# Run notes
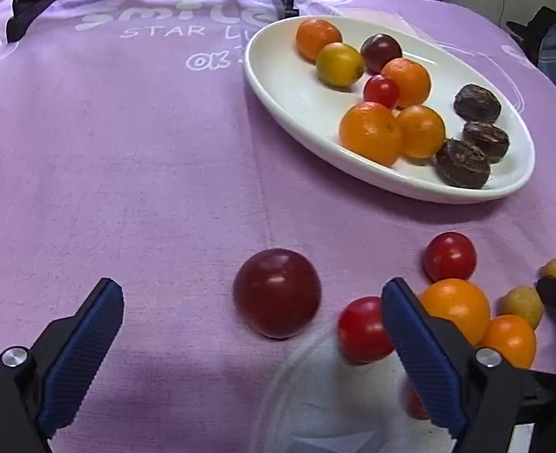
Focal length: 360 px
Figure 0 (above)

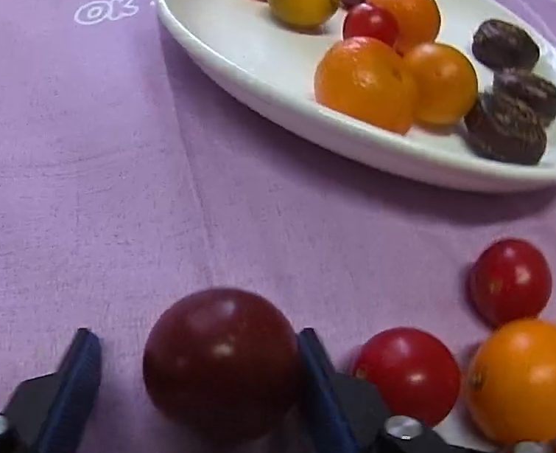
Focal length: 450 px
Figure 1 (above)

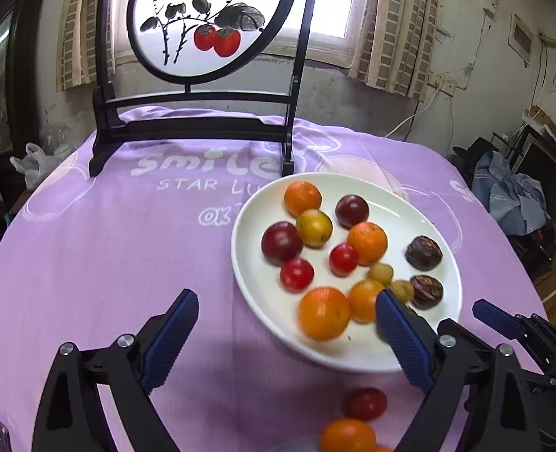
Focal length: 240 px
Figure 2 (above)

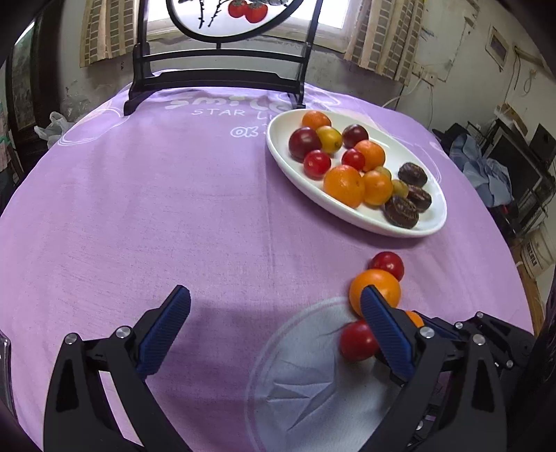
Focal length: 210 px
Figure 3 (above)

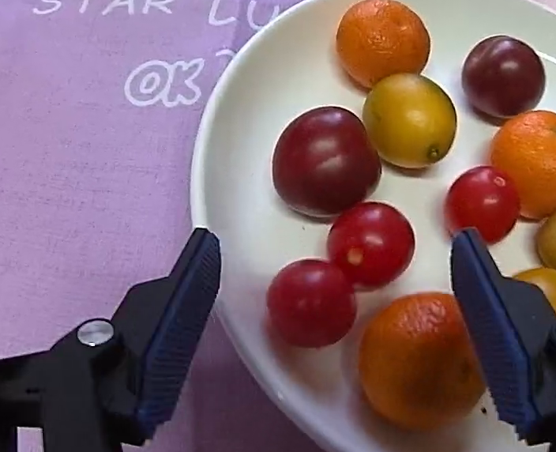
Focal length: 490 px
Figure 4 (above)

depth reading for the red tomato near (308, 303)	14.2 centimetres
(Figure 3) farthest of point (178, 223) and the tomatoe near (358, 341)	point (178, 223)
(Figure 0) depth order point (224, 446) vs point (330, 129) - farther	point (330, 129)
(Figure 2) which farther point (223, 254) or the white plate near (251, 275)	point (223, 254)
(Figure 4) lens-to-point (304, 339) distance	14.5 centimetres
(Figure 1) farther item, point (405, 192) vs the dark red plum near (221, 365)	point (405, 192)
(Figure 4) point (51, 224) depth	18.3 centimetres
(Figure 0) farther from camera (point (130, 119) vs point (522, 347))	point (130, 119)
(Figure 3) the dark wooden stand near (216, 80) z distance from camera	34.3 centimetres
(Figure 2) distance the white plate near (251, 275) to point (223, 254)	4.9 centimetres
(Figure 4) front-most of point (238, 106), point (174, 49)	point (238, 106)
